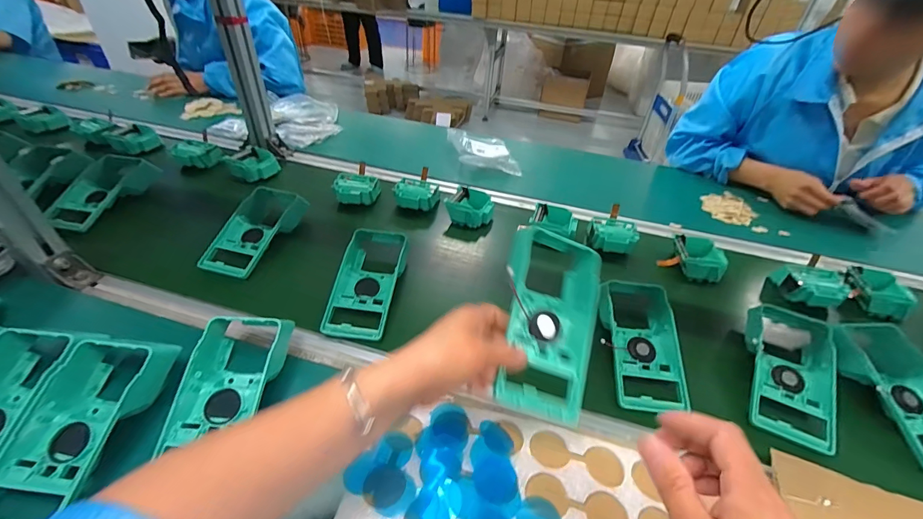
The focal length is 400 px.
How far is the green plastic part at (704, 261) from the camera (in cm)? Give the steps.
Opposite edges: (679, 262), (728, 262)
Physical size ≈ 8.1 cm
Size in pixels = 728 − 679 = 49 px
Depth = focal length × physical size ÷ size in pixels = 400 × 8.1 ÷ 49 = 66.1 cm
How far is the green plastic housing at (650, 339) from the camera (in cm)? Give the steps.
Opposite edges: (630, 282), (655, 413)
Physical size ≈ 16.9 cm
Size in pixels = √((655 − 630)² + (413 − 282)²) = 133 px
Depth = focal length × physical size ÷ size in pixels = 400 × 16.9 ÷ 133 = 50.8 cm
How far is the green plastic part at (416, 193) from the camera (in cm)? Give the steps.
Opposite edges: (393, 189), (440, 197)
Physical size ≈ 9.1 cm
Size in pixels = √((440 − 393)² + (197 − 189)²) = 48 px
Depth = focal length × physical size ÷ size in pixels = 400 × 9.1 ÷ 48 = 75.8 cm
